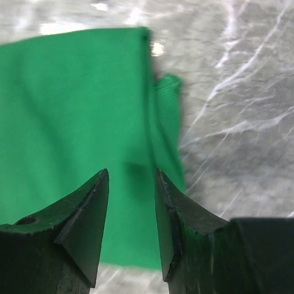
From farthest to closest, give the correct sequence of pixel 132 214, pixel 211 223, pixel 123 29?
pixel 132 214 → pixel 123 29 → pixel 211 223

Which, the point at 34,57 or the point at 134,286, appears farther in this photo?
the point at 134,286

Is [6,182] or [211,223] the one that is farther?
[6,182]

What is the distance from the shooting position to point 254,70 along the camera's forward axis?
0.17 m

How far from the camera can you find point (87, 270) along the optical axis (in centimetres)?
9.5

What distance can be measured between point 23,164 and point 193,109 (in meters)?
0.14

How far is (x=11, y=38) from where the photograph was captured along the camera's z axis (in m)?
0.20

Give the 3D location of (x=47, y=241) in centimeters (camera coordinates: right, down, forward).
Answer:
(-2.3, 2.1, 5.5)

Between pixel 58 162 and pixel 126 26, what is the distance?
0.371 feet

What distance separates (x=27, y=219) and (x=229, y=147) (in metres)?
0.15

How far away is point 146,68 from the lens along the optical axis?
167mm

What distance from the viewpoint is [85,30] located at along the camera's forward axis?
6.78 inches

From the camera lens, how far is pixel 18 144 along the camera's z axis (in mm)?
185

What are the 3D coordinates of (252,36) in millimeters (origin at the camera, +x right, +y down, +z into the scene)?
(71, -74, 167)

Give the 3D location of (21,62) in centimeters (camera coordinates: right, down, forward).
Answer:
(-8.9, -6.0, 17.3)

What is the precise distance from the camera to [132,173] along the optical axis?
182 millimetres

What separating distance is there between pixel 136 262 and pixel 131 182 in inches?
2.71

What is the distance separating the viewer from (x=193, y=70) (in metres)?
0.18

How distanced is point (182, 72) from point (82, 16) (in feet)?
0.28

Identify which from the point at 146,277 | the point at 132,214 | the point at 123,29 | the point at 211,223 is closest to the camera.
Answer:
the point at 211,223

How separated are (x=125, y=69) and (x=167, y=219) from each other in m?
0.12

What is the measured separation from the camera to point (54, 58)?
0.17 meters

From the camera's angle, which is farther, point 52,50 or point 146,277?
point 146,277
